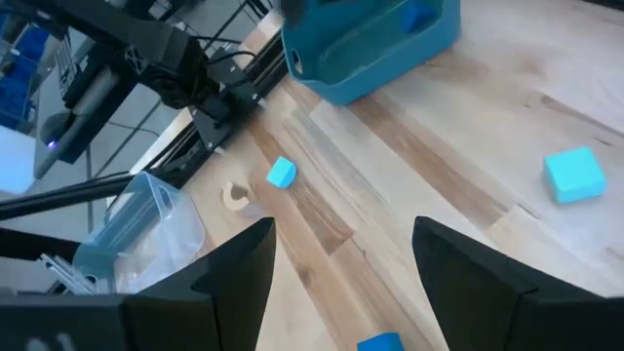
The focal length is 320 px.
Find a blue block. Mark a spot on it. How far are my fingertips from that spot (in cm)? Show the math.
Where the fingertips would meet: at (346, 234), depth ~ 10.9 cm
Blue block: at (577, 180), depth ~ 23.0 cm
Ahead = object depth - fingertip depth = 23.0 - 10.9 = 12.1 cm
Right of the fingertips ~ 18.1 cm
Down from the fingertips ~ -1.8 cm
Total distance = sqrt(ahead**2 + right**2 + down**2) = sqrt(12.1**2 + 18.1**2 + (-1.8)**2) = 21.8 cm
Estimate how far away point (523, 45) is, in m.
0.318
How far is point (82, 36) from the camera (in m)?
0.757
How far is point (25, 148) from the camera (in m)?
3.490
